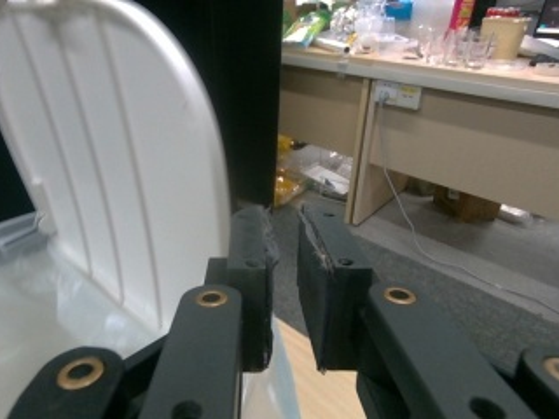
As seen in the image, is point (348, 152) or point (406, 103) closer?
point (406, 103)

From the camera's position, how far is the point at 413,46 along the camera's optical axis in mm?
1404

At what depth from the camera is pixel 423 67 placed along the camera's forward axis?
1.319 metres

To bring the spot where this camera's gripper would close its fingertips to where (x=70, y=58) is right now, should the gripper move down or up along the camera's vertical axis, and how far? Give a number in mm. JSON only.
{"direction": "up", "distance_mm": 60}

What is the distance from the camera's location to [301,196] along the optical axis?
1990mm

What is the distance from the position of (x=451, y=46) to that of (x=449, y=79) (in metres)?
0.155

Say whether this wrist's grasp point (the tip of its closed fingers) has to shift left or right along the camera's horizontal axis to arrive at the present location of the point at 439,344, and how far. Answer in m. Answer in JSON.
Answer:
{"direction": "right", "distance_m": 0.025}

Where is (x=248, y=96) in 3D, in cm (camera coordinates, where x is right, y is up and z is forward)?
(-9.9, 35.8, 120.3)

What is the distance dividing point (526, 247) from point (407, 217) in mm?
489

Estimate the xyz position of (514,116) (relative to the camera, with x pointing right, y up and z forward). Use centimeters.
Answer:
(72.4, 29.0, 123.4)

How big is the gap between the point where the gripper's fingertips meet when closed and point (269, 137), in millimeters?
1240

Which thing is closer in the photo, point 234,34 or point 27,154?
point 27,154

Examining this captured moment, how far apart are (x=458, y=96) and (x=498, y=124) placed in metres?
0.153

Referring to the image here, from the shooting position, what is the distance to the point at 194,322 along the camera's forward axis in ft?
0.204

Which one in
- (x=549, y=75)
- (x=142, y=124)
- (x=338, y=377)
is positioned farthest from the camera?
(x=549, y=75)

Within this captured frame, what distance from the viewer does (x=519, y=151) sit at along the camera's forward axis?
1.268 metres

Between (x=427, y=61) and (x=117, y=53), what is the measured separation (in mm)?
1443

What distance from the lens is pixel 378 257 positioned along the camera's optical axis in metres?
1.622

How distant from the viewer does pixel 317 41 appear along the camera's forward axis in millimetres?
1606

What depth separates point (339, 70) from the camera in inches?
59.10

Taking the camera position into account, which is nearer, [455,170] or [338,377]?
[338,377]

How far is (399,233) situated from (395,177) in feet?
0.887

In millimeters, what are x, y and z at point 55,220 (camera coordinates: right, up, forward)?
(-138, -7, 222)

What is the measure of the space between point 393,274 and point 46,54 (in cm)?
152.7

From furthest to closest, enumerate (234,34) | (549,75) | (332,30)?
(332,30)
(549,75)
(234,34)

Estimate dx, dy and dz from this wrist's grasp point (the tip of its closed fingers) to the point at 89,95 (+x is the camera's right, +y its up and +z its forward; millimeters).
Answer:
(-68, 48, 19)

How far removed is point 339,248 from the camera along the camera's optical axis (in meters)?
0.083
